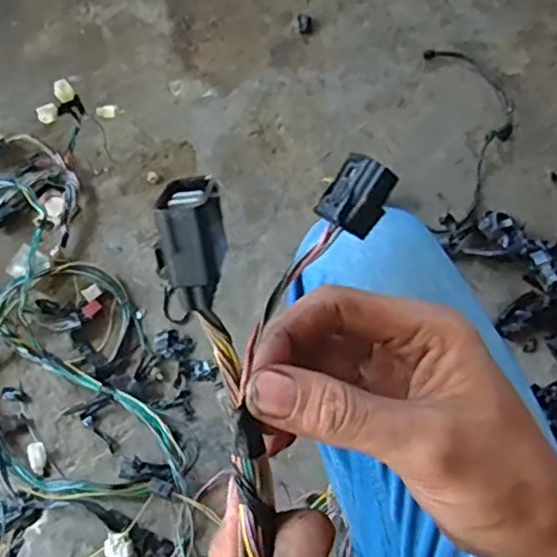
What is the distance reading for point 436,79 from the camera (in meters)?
0.95

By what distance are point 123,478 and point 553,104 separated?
0.74 m

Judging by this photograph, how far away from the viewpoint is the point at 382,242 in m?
0.45

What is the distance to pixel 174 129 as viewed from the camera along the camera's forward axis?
898mm

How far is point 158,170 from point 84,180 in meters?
0.10

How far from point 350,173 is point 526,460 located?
121mm

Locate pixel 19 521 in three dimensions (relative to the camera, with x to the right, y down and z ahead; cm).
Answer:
(-29.8, 27.9, 70.7)

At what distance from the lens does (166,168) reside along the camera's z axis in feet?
2.89

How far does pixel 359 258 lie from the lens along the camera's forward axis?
0.44 metres

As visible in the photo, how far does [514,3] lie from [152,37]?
0.52 m

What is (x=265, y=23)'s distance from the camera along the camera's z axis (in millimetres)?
975

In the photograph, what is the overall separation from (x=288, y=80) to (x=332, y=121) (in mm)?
90

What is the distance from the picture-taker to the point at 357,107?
3.044ft

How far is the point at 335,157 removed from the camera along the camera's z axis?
90.2 centimetres

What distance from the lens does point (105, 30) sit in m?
0.94

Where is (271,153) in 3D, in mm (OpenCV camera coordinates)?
(-15, -163, 896)

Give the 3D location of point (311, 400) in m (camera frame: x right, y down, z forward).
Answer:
(0.010, 0.043, 0.227)
